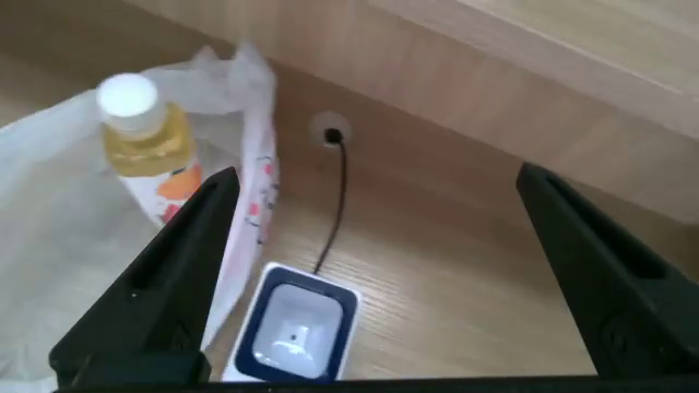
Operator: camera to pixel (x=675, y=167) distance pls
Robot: 47.6 cm
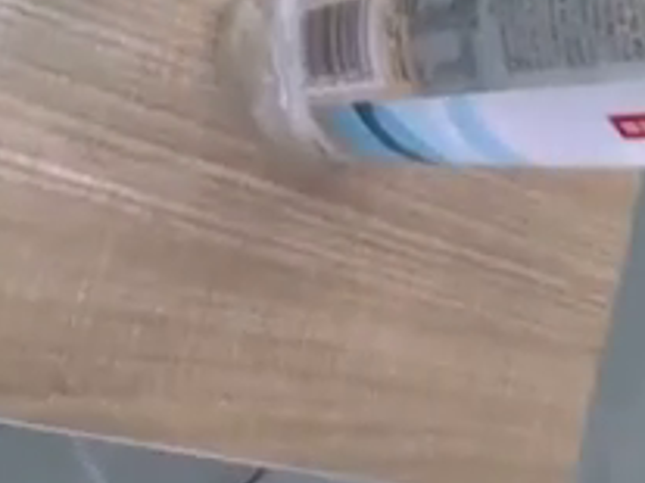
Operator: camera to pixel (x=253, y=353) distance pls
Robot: 29.6 cm
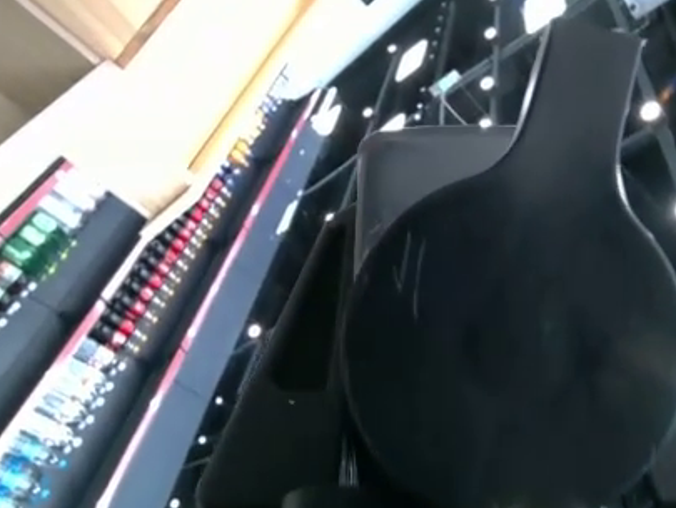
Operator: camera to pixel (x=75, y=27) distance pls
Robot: 70.0 cm
